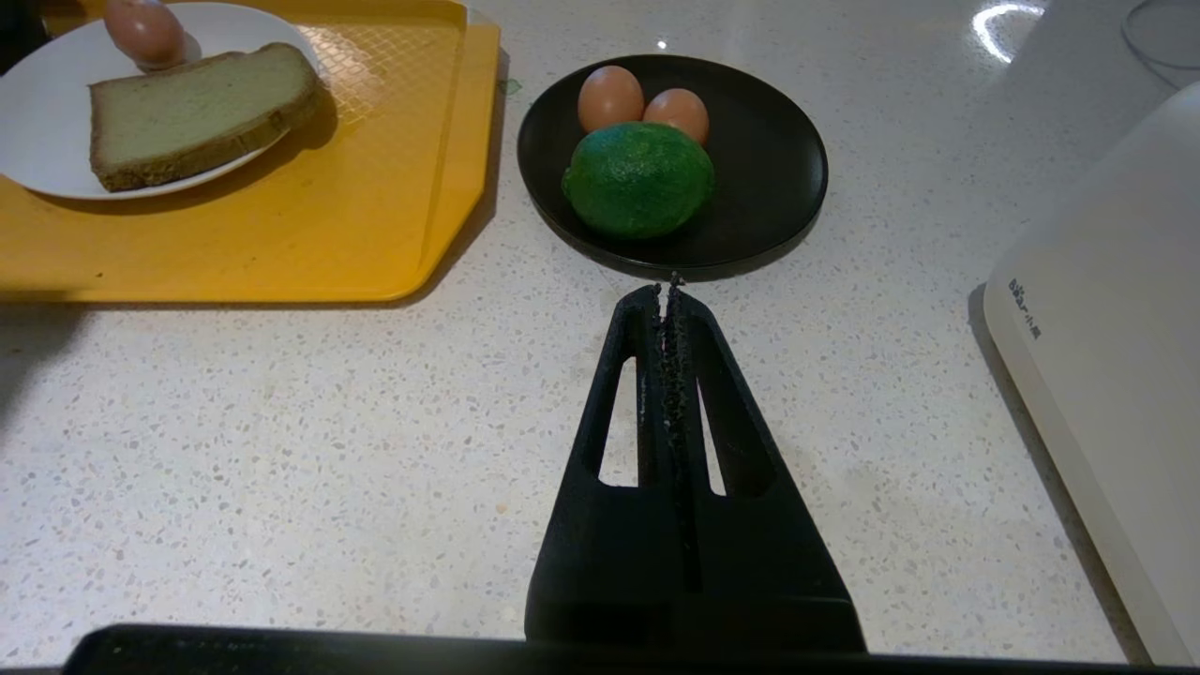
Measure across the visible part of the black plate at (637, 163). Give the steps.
Actual size ≈ 19.9 cm
Endpoints: (518, 163), (827, 163)
Size in the image = 827 - 518 = 309 px
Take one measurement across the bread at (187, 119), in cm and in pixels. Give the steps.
Actual size ≈ 13.4 cm
Endpoints: (91, 142), (318, 89)
Size in the image = √((318 - 91)² + (142 - 89)²) = 233 px
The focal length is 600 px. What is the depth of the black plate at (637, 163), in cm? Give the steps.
Distance = focal length · actual size / size in the image = 600 · 19.9 / 309 = 38.6 cm
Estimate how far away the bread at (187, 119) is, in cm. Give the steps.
Distance = focal length · actual size / size in the image = 600 · 13.4 / 233 = 34.5 cm
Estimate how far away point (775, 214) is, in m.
0.374
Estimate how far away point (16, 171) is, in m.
0.353
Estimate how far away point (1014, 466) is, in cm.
30.8
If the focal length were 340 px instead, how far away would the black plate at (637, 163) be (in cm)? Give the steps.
Distance = focal length · actual size / size in the image = 340 · 19.9 / 309 = 21.9 cm
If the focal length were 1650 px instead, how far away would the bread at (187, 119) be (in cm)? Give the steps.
Distance = focal length · actual size / size in the image = 1650 · 13.4 / 233 = 94.9 cm
